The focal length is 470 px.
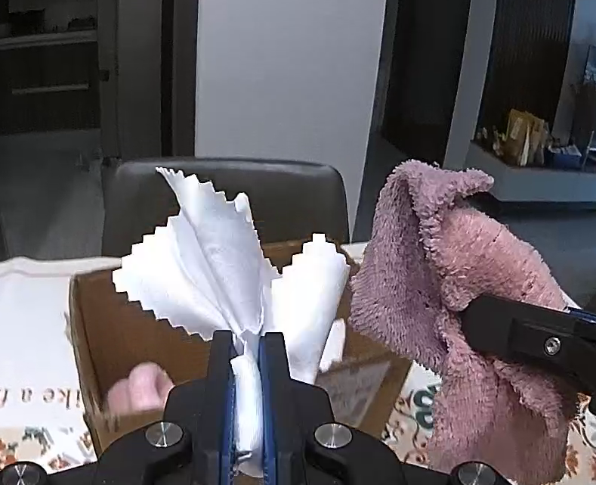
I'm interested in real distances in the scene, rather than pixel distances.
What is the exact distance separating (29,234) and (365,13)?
171.6 cm

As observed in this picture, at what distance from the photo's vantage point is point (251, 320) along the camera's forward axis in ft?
0.411

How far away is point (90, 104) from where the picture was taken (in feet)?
9.674

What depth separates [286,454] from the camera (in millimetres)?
79

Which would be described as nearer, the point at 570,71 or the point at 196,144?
the point at 196,144

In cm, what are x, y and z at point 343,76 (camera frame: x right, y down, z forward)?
(15.3, -52.7, 141.6)

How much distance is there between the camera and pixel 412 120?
10.812 ft

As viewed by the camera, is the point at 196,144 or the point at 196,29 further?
the point at 196,144

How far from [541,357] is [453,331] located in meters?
0.040

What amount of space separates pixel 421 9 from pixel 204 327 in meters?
3.428

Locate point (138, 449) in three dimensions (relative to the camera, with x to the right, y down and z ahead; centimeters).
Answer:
(-2.8, 3.8, 7.6)

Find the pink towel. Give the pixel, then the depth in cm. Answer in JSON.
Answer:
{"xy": [449, 266], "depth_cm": 14.2}

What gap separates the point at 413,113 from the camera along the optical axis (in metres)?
3.268

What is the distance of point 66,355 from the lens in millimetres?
449

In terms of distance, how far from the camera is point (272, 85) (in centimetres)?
137.4

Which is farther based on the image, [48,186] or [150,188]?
[48,186]

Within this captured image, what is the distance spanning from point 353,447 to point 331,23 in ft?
4.673

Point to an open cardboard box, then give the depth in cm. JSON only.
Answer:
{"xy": [132, 349], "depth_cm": 39.0}

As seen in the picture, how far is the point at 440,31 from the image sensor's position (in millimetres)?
2798
